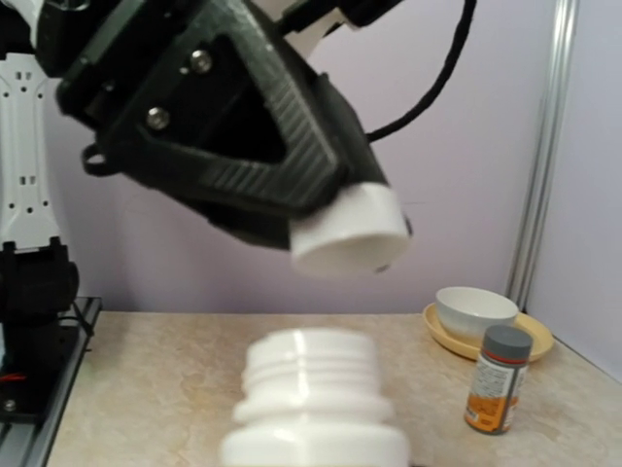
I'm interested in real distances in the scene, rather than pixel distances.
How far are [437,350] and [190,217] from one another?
409mm

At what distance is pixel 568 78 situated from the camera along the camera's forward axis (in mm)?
789

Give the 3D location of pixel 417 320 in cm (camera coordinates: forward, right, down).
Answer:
(78.1, 17.9, 13.9)

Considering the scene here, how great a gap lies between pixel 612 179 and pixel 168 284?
71.0 centimetres

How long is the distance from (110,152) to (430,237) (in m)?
0.748

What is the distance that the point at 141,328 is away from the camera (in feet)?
2.130

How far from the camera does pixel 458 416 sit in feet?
1.710

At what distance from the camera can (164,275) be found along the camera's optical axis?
0.747m

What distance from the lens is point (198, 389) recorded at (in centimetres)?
52.6

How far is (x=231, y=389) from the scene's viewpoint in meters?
0.535

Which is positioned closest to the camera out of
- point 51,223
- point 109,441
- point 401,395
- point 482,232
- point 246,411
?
point 246,411

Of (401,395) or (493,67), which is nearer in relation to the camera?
(401,395)

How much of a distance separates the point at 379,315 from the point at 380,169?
26.85 inches

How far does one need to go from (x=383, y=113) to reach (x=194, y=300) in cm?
41.5

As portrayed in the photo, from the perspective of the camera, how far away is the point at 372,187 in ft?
0.365

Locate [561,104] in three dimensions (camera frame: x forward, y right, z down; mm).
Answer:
(803, 450, -228)

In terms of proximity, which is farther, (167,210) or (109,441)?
(167,210)

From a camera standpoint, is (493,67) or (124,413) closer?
(124,413)

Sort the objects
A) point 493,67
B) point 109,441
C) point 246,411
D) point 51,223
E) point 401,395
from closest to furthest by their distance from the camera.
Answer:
point 246,411 → point 109,441 → point 51,223 → point 401,395 → point 493,67

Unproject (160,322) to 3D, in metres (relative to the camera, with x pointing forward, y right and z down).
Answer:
(0.677, -0.204, 0.124)

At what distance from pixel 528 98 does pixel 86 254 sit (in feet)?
2.555

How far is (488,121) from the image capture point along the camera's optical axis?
2.650ft

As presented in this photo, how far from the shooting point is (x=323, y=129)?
0.111 metres
